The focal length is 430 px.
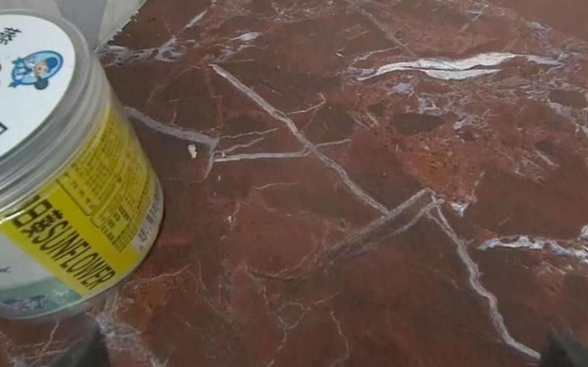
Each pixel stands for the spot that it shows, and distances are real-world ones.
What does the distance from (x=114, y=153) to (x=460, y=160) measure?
16.1cm

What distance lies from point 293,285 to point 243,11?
0.19 metres

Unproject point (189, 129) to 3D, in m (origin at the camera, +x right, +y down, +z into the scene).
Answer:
(-0.057, -0.029, 0.242)

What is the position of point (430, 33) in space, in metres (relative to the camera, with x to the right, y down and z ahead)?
(0.090, -0.093, 0.270)

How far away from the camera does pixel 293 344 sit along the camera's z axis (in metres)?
0.18

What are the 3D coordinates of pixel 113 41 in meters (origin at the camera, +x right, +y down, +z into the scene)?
(-0.120, -0.090, 0.287)

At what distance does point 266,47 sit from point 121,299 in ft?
0.52

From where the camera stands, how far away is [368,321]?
0.600ft

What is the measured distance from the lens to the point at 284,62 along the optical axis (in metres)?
0.27

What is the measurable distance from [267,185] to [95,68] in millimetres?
94

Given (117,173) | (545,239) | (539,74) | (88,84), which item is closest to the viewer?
(88,84)

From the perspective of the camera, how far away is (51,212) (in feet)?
0.50

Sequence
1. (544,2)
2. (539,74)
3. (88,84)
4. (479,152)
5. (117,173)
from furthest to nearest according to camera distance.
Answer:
(544,2) → (539,74) → (479,152) → (117,173) → (88,84)

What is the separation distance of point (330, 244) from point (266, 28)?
15.3cm

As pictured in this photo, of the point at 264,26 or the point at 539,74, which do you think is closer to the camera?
the point at 539,74

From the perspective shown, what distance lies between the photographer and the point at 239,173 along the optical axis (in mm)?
225

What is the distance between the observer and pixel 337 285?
0.627 feet

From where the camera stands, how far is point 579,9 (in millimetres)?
271

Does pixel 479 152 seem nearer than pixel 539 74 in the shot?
Yes

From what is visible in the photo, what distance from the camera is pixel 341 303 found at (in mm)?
187

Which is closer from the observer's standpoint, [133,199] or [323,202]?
[133,199]

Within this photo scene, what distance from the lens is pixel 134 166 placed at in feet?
0.60

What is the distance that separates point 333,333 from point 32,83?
0.14 metres
